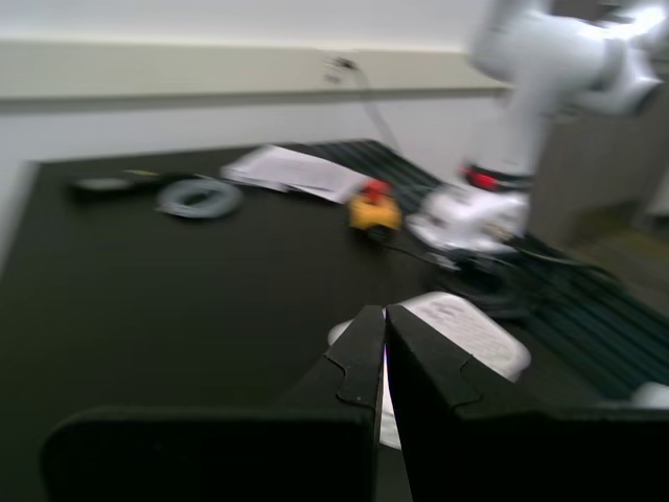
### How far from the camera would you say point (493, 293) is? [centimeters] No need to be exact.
67

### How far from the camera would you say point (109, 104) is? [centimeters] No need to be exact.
85

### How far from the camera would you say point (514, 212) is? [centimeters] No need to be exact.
75

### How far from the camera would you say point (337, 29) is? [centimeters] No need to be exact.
103

